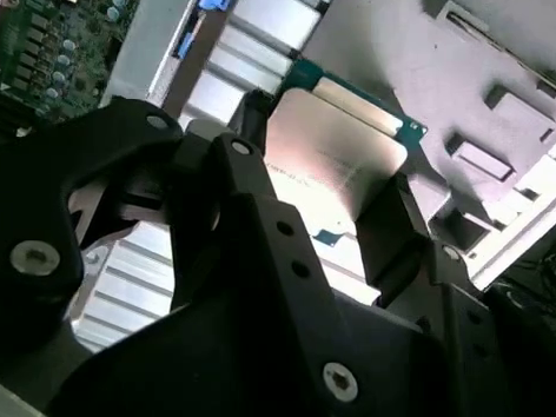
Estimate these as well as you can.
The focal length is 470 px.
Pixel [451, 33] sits 326 millimeters from the camera.
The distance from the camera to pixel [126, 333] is 520 millimeters.
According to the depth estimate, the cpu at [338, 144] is 143 millimeters from the camera.
